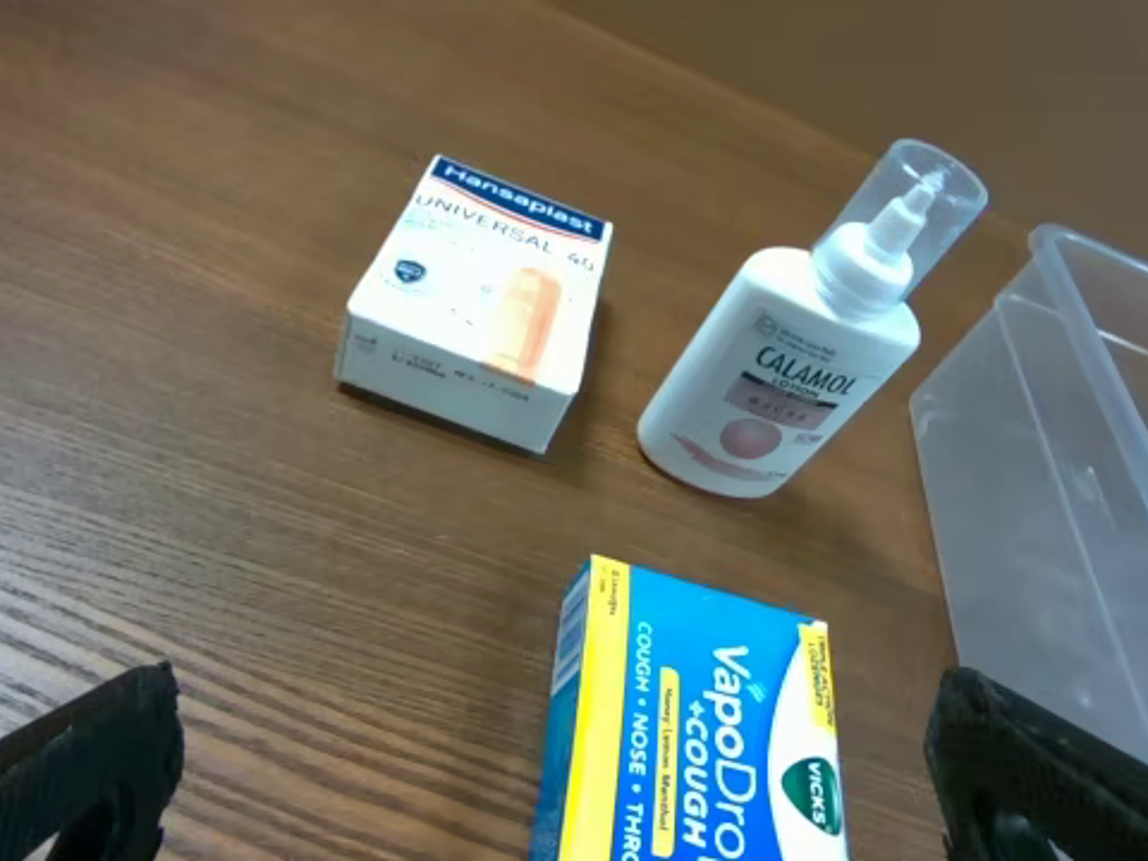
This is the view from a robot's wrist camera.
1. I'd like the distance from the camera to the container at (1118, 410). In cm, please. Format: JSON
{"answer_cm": 24.8}
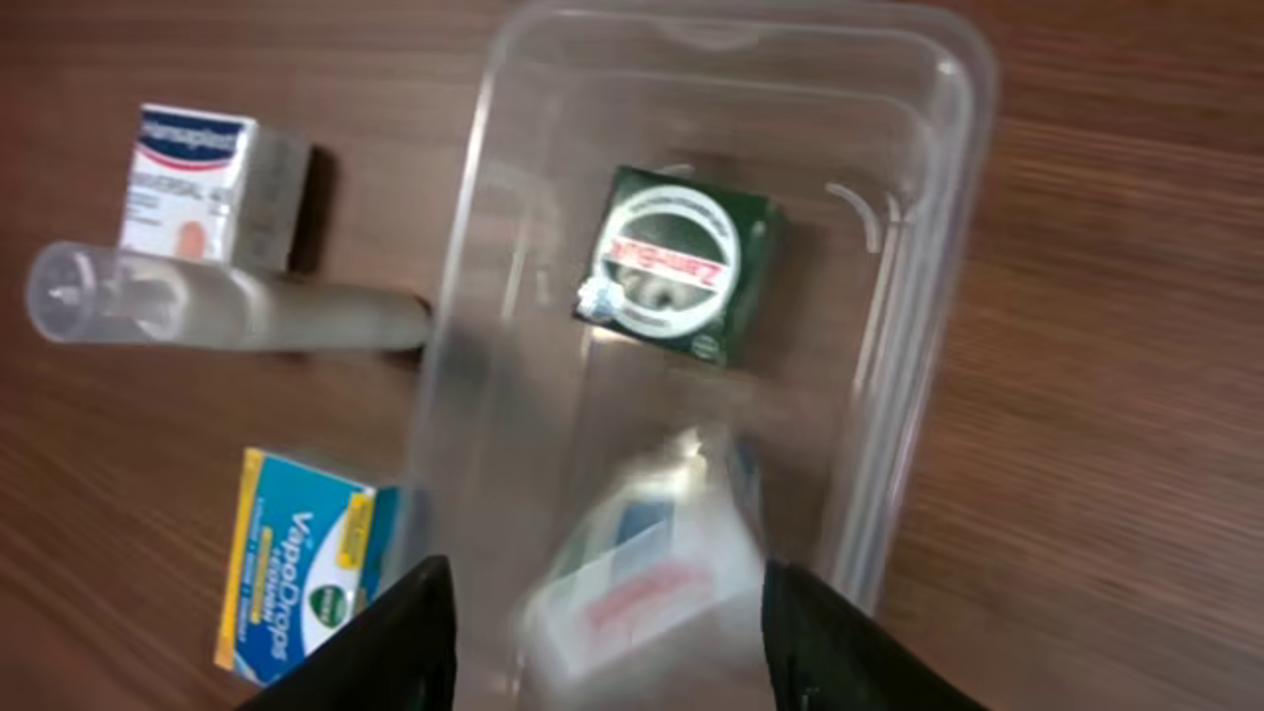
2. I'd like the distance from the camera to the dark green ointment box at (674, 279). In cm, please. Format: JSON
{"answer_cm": 23.5}
